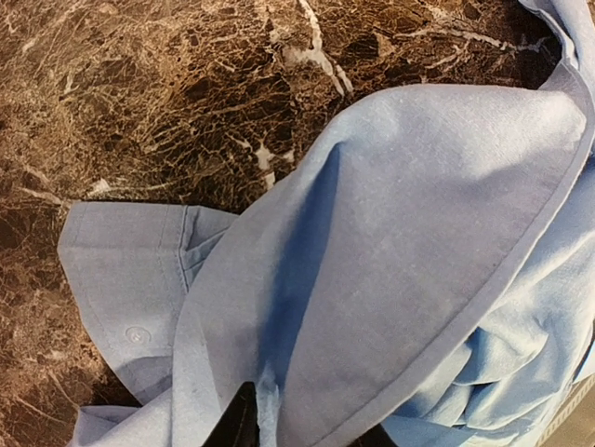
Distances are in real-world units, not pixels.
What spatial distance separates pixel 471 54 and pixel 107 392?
0.300m

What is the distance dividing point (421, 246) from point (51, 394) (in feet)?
0.691

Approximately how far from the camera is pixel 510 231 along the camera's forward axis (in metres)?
0.077

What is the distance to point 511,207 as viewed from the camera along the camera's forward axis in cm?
8.2

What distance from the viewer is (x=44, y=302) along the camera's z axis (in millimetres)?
130

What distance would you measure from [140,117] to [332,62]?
0.316 feet

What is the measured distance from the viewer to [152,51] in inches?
4.98

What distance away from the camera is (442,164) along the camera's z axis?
0.097m

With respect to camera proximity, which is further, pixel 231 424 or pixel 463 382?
pixel 463 382

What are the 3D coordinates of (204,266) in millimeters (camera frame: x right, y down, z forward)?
(-34, 17, 126)

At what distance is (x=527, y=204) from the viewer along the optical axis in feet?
0.264

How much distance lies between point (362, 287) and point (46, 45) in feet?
0.603

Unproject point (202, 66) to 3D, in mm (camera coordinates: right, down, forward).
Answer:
(-41, -74, 133)

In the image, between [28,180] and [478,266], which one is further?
[28,180]

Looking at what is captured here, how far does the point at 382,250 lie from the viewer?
0.299ft

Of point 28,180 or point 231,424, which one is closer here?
point 231,424

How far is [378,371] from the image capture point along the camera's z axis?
7.0 centimetres
